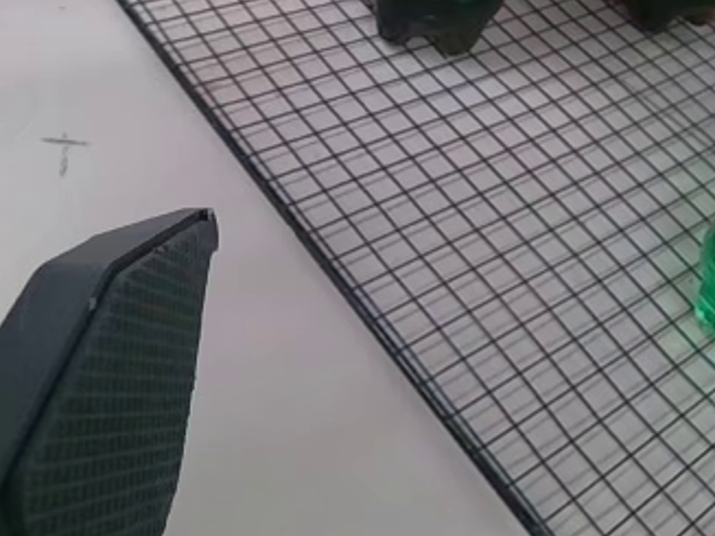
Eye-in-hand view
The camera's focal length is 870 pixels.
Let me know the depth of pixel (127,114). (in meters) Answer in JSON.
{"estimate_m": 0.299}

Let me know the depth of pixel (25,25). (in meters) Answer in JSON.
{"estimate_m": 0.315}

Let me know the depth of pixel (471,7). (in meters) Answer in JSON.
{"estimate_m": 0.323}

